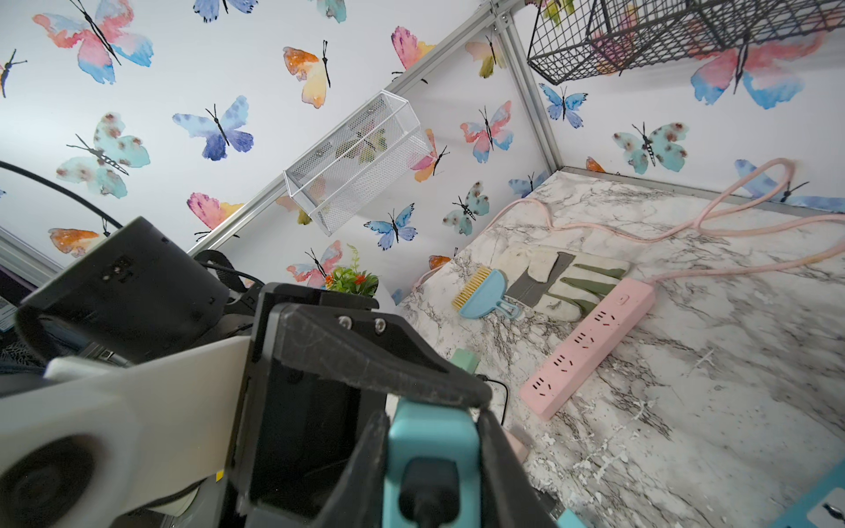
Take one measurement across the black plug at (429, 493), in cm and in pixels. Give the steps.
Physical size ≈ 1.3 cm
Endpoints: (399, 493), (459, 493)
Size in pixels = 459 − 399 = 60 px
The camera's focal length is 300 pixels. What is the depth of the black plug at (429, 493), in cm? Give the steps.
Depth = focal length × physical size ÷ size in pixels = 300 × 1.3 ÷ 60 = 6.5 cm
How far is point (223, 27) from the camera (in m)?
0.549
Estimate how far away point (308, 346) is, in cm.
10.0
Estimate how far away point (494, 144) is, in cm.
77.6
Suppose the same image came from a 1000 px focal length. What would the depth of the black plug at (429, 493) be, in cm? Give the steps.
Depth = focal length × physical size ÷ size in pixels = 1000 × 1.3 ÷ 60 = 21.7 cm
